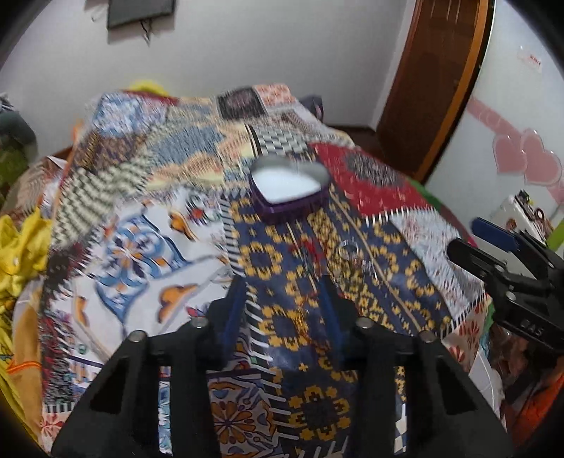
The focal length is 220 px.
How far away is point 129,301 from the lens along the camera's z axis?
0.394 feet

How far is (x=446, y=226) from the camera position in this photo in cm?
25.5

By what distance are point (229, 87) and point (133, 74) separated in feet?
2.16

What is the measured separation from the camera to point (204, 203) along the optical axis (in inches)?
9.57

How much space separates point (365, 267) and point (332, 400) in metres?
0.13

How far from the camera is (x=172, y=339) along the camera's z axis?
6.7 centimetres

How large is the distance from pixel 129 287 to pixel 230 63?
1437mm

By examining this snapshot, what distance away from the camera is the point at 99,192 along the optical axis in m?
0.28

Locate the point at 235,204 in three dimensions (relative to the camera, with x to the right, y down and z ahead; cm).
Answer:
(-5.6, -2.7, 25.5)

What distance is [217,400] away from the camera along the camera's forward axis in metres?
0.09

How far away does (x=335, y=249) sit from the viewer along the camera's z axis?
21.9 cm

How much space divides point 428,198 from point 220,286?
35.7cm

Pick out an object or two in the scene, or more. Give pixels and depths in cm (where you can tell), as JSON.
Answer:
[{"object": "clear ring", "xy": [347, 251]}, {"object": "brown wooden door", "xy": [433, 85], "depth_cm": 112.2}, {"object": "open purple heart-shaped jewelry box", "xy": [287, 192], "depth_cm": 24.5}]

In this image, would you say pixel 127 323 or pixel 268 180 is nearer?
pixel 127 323

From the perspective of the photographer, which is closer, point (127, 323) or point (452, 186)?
point (127, 323)

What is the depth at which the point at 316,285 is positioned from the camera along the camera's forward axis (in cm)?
19.0

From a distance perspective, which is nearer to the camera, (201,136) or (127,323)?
(127,323)

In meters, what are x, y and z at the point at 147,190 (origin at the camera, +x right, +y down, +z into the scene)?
(-0.172, -0.047, 0.234)
